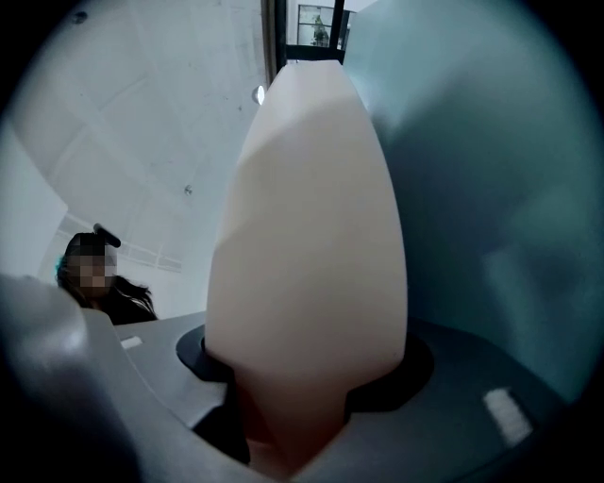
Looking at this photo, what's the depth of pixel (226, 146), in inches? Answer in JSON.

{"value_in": 119.3}

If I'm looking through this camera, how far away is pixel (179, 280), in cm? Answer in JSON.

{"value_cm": 222.0}

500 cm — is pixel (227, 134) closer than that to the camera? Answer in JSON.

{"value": true}

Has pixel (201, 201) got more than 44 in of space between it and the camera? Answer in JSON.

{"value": true}

